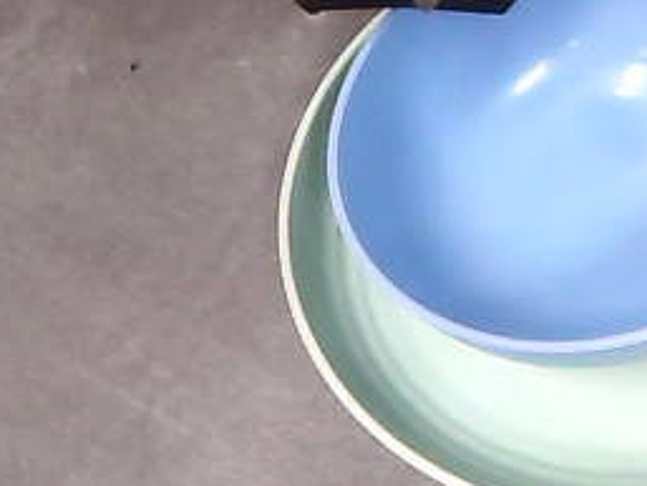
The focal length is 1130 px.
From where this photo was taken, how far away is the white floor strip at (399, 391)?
no white floor strip in this image
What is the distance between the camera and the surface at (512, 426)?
roughly 329 mm
